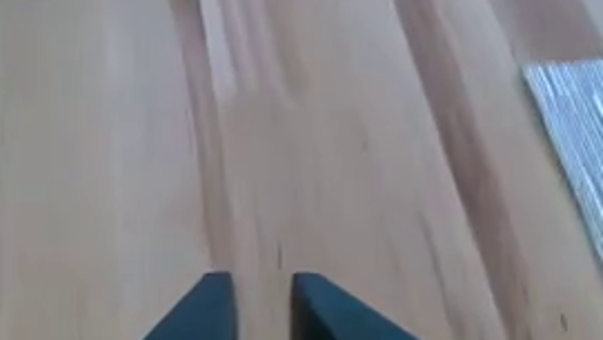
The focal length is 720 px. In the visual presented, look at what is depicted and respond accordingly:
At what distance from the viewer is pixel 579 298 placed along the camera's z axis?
0.892 feet

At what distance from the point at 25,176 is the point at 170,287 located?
0.074m

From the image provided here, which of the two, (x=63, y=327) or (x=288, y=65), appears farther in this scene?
(x=288, y=65)

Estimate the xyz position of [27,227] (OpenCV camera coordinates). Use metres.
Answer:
(-0.102, 0.022, 0.257)

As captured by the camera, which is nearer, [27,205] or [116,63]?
[27,205]

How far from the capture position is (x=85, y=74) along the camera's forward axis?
297 millimetres

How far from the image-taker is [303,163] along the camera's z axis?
0.942ft

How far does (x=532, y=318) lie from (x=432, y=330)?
36 millimetres

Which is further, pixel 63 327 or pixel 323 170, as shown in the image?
pixel 323 170

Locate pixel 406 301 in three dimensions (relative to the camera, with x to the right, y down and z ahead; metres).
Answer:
(0.036, 0.047, 0.262)

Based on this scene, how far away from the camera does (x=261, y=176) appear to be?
282mm

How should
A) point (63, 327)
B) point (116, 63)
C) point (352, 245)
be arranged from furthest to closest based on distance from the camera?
point (116, 63), point (352, 245), point (63, 327)

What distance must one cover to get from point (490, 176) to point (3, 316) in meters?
0.192

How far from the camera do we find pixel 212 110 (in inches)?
11.63

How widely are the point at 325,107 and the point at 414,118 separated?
37 millimetres

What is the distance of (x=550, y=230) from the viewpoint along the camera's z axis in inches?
11.23

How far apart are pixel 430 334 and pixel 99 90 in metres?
0.162

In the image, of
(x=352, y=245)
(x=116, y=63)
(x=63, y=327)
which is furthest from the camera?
(x=116, y=63)

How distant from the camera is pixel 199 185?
0.276 m

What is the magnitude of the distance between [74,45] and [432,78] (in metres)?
0.156

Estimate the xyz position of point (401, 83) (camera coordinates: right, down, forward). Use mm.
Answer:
(41, -37, 315)

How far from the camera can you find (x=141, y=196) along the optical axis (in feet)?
0.886

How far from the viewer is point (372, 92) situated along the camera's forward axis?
310mm
